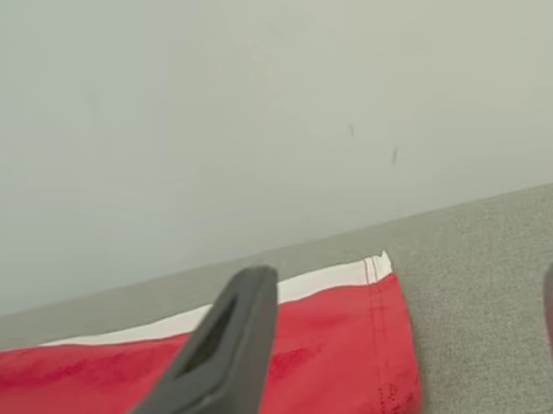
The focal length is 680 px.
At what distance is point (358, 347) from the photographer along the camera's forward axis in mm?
313

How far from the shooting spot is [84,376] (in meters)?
0.377

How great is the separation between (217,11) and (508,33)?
0.260 metres

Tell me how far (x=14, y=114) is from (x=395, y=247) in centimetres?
43.7

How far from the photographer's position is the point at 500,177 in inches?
24.75

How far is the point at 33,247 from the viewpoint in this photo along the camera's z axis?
78.2 centimetres

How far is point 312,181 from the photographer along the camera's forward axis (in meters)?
0.676

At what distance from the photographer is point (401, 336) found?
0.306 metres

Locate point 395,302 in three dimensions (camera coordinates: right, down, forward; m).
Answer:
(0.061, 0.049, 0.345)

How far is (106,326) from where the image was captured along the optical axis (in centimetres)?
49.6

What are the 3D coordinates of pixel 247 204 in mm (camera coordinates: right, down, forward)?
(-27, -2, 704)

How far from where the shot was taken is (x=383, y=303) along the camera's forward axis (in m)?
0.345

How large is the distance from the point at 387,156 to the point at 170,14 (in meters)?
0.233

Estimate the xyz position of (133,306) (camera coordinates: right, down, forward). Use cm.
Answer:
(-10.0, 7.2, 52.0)

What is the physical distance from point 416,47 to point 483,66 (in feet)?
0.208

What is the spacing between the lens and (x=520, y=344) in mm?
306
